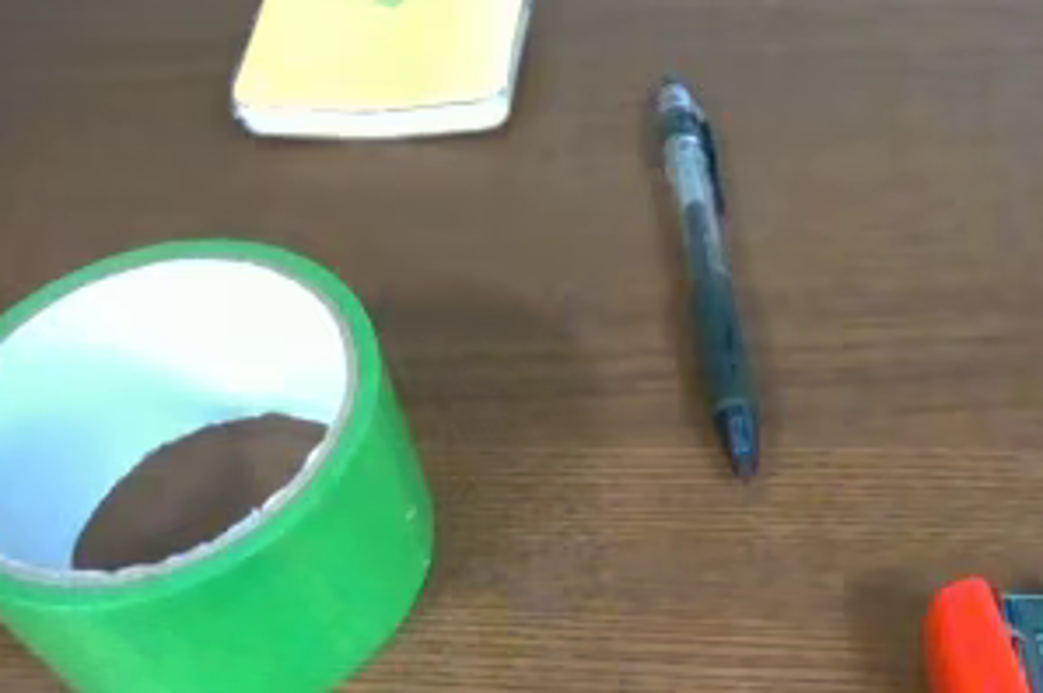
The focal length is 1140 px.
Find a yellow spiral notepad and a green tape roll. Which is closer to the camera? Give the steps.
Yellow spiral notepad: at (390, 29), depth ≈ 34.8 cm
Green tape roll: at (194, 337), depth ≈ 24.6 cm
Comparison: 24.6 < 34.8
Closer: green tape roll
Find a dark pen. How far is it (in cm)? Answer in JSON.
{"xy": [684, 134], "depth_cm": 31.3}
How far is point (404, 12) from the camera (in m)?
0.35
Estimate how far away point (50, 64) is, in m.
0.37
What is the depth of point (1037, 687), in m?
0.20
